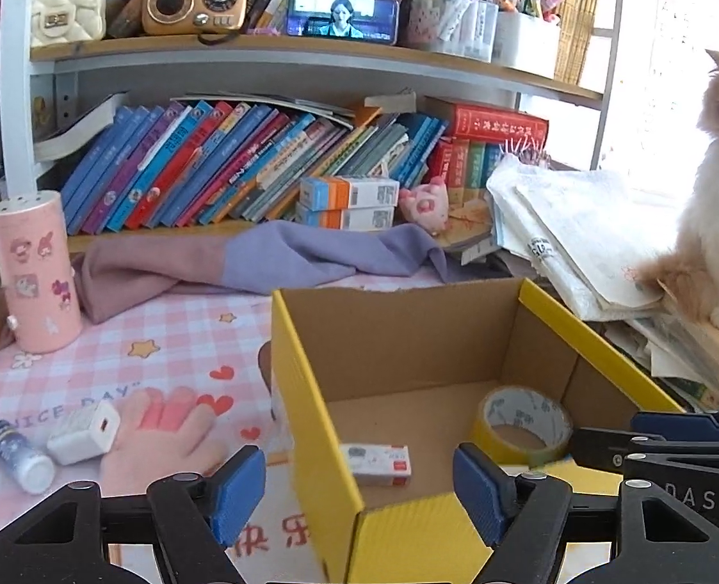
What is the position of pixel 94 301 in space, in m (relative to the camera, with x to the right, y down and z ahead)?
(-0.310, 0.005, 0.500)

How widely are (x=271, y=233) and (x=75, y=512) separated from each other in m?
0.567

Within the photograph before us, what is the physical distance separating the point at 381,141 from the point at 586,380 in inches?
20.66

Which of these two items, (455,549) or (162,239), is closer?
(455,549)

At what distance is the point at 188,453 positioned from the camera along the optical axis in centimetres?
33.7

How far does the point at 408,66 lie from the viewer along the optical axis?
28.26 inches

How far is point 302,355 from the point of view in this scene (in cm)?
28.4

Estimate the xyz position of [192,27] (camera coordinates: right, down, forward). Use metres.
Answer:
(-0.212, -0.345, 0.522)

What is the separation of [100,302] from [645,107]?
1.404m

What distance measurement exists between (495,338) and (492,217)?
24.6 centimetres

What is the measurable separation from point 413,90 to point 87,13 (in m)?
0.593

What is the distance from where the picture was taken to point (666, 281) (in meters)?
0.526

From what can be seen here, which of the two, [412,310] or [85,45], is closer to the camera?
[412,310]

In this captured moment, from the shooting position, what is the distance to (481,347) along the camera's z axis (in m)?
0.448

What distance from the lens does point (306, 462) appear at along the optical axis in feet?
0.906

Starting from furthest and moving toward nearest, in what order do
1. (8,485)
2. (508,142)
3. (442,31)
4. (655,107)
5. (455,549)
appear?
1. (655,107)
2. (508,142)
3. (442,31)
4. (8,485)
5. (455,549)

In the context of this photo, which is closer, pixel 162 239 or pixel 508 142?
pixel 162 239

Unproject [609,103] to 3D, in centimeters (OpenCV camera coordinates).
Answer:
(44.6, -35.1, 73.1)

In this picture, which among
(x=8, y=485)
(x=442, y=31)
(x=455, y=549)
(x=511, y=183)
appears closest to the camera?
(x=455, y=549)

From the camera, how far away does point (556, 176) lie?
2.416 feet

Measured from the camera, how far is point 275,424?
39.3 cm

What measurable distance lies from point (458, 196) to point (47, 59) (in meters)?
0.715

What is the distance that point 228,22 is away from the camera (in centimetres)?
53.9
